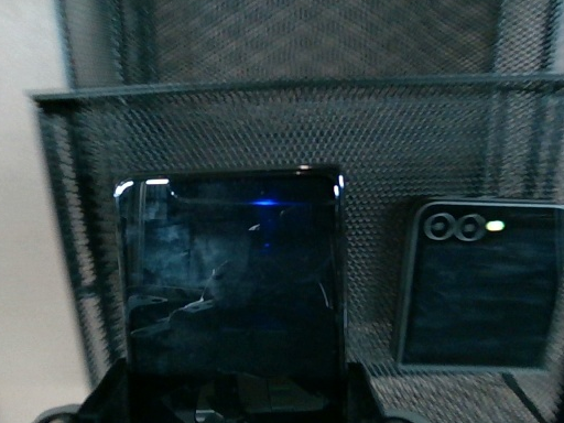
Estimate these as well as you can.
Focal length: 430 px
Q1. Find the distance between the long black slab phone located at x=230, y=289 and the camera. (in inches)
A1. 5.6 in

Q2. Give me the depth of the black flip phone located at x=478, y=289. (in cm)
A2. 19.2 cm

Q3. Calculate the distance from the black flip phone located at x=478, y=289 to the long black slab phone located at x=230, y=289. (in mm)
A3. 116 mm

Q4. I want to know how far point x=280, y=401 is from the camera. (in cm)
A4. 14.5 cm

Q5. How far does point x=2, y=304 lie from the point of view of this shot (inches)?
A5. 13.4 in

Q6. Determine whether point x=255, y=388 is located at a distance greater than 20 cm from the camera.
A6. No

